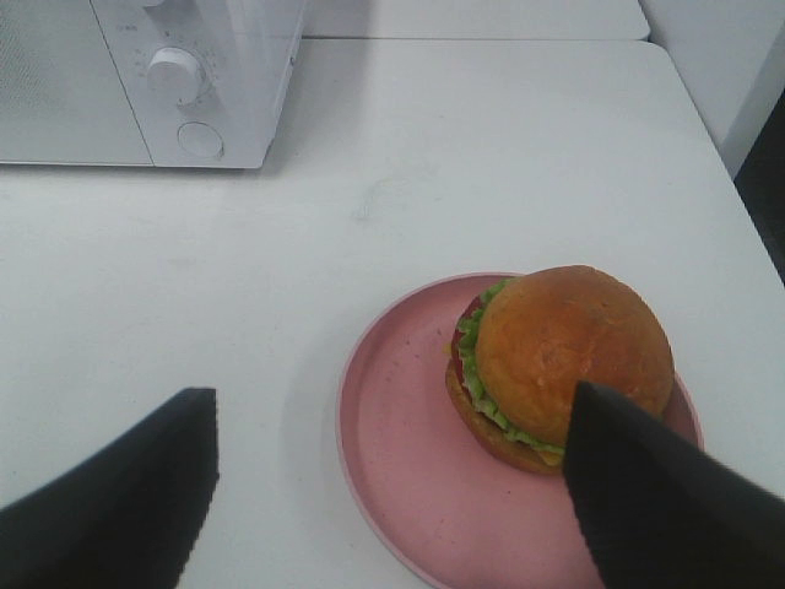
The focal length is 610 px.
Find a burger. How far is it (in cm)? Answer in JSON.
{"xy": [546, 330], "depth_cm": 30.6}
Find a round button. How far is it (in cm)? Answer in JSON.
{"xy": [200, 140], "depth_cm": 49.7}
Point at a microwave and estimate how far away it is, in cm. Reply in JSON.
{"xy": [113, 82], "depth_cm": 46.1}
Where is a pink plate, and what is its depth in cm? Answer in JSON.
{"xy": [472, 522], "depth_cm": 34.5}
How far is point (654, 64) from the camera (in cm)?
65.3
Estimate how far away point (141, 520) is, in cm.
8.7
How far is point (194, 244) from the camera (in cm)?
48.7
